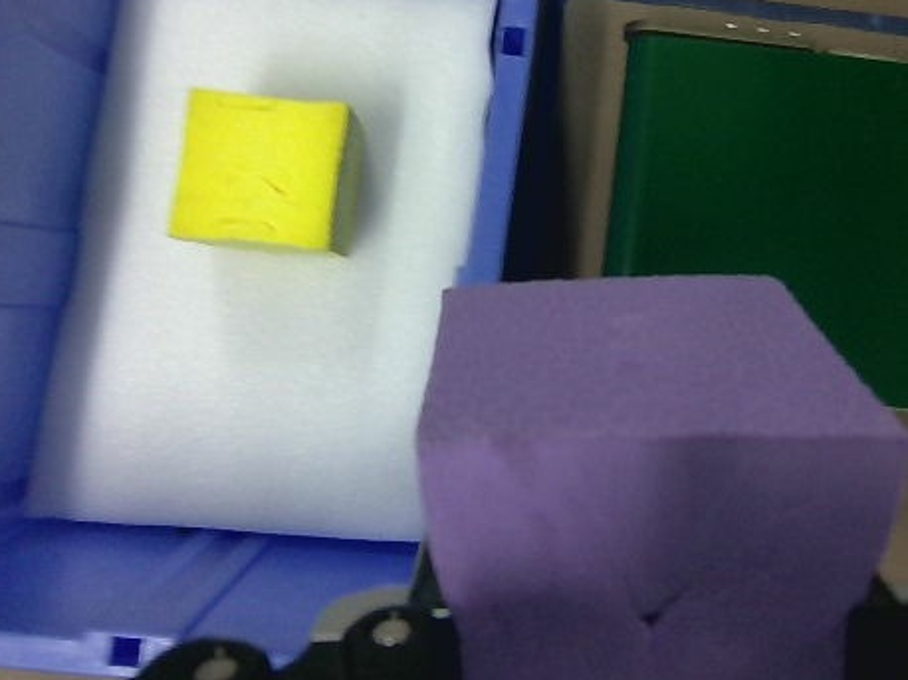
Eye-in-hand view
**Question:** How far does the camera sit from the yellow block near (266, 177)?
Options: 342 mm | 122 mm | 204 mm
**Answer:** 342 mm

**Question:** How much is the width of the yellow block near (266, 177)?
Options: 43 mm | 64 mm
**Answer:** 64 mm

